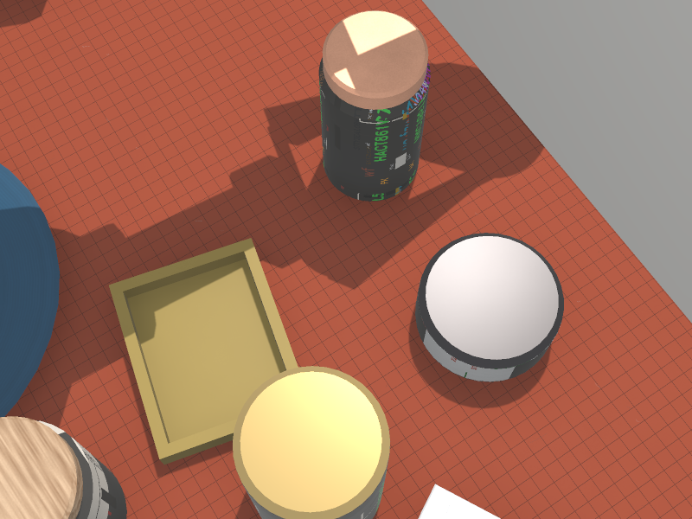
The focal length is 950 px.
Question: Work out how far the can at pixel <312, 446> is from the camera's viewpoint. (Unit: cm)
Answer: 44.0 cm

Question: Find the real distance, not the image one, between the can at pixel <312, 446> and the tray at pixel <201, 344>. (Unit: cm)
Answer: 15.5 cm

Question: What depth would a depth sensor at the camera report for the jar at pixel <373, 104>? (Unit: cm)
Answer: 50.9 cm

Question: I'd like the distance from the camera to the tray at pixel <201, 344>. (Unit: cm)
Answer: 57.3 cm

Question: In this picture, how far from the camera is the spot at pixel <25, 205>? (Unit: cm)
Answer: 59.9 cm

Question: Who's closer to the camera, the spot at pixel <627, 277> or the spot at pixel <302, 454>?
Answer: the spot at pixel <302, 454>

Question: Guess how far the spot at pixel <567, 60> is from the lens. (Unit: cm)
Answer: 85.8 cm

